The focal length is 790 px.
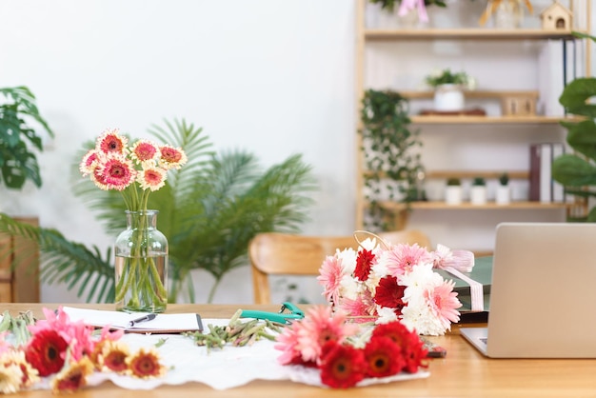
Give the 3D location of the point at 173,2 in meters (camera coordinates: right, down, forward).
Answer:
(-0.59, -0.93, 3.75)

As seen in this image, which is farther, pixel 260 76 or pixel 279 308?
pixel 260 76

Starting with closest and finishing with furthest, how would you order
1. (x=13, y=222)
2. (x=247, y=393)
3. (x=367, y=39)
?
(x=247, y=393)
(x=13, y=222)
(x=367, y=39)

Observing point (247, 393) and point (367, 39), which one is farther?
point (367, 39)

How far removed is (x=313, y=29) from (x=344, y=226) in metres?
0.95

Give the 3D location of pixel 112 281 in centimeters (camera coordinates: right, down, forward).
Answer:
(-84, 38, 362)

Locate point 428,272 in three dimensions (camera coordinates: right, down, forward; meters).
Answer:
(0.23, 0.13, 1.37)

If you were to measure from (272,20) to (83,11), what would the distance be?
892 mm

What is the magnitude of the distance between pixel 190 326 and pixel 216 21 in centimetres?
261

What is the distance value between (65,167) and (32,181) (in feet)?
0.58

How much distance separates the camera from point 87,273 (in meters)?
3.74

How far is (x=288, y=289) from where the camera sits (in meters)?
3.81

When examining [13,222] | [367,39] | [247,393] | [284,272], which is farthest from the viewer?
[367,39]

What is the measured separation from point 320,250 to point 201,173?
1.40 m

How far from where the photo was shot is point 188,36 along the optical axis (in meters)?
3.76

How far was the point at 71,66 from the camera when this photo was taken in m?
3.75

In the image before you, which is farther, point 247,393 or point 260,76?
point 260,76

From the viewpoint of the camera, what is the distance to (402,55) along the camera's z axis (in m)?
3.79

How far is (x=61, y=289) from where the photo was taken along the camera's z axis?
379 cm

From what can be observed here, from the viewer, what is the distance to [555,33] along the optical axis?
3.56m

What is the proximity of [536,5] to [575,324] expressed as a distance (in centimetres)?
291

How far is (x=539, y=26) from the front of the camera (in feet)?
12.3

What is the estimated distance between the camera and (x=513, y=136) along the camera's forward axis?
3811mm
